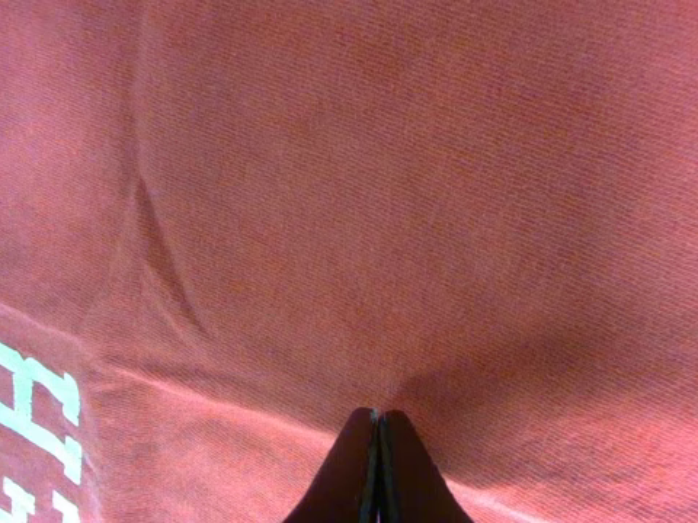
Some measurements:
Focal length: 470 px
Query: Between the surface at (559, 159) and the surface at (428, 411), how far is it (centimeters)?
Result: 5.4 cm.
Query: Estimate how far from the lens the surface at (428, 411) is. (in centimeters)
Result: 9.4 cm.
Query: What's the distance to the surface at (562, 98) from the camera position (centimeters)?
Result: 7.5 cm.
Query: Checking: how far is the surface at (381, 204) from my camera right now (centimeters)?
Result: 9.0 cm.
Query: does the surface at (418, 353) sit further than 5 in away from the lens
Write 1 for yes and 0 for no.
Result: 0
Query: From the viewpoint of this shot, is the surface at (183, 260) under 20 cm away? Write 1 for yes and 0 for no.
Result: 1
